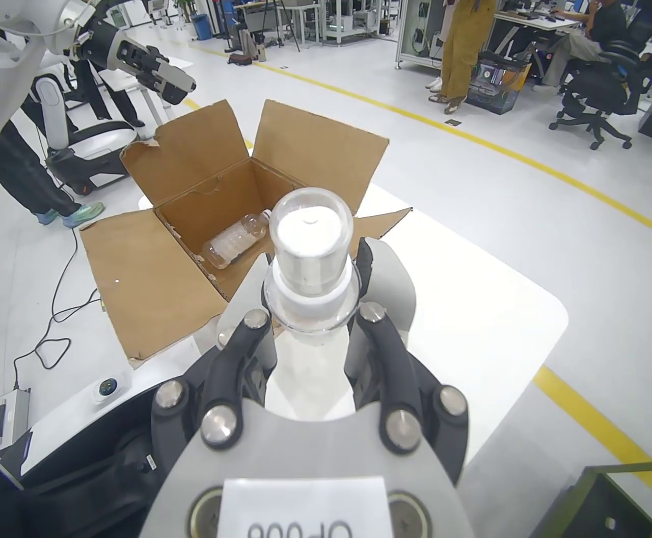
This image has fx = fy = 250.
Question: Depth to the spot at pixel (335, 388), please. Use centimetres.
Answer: 39.0 centimetres

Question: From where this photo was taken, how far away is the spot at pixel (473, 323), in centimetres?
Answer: 43.3 centimetres

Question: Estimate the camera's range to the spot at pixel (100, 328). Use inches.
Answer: 46.4 inches

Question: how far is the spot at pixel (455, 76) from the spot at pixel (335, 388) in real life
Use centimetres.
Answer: 272.6 centimetres

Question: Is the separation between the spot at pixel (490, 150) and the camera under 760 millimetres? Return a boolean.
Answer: false

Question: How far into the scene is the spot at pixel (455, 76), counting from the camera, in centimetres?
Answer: 202.4 centimetres

